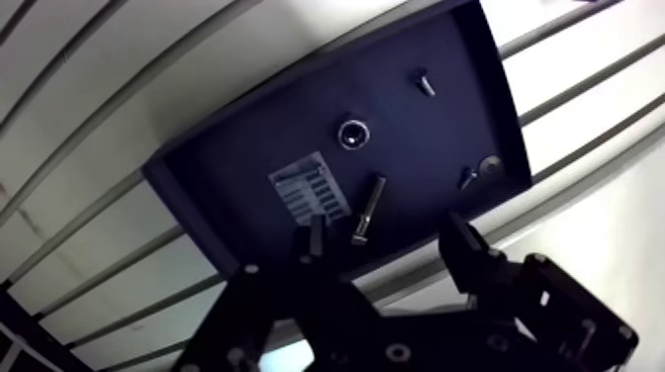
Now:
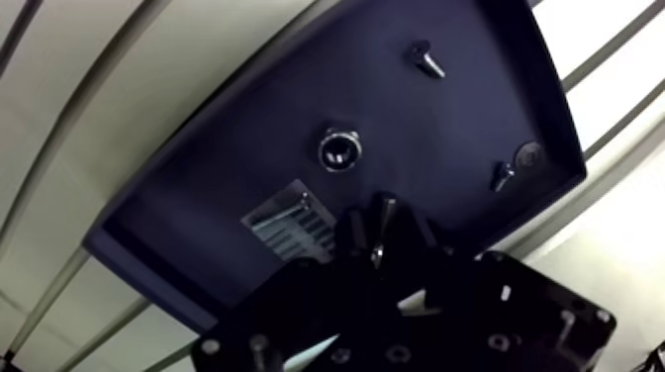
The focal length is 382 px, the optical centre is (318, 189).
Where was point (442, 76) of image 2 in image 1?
[433, 95]
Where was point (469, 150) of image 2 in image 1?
[445, 153]
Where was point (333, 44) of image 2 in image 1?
[363, 59]
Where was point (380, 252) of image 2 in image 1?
[368, 218]
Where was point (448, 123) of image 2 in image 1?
[432, 130]
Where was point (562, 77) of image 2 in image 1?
[523, 112]
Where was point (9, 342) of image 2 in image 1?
[11, 271]
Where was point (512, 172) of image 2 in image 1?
[474, 175]
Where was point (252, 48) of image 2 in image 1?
[306, 52]
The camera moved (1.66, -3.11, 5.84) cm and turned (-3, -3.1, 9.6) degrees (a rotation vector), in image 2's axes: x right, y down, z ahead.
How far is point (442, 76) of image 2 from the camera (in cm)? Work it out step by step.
Match in image 1: (433, 95)
Lens distortion: too large to triangulate
Depth by eye: about 14.3 cm
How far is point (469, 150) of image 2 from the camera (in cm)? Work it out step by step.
Match in image 1: (445, 153)
Lens distortion: too large to triangulate
Depth by eye: about 16.6 cm
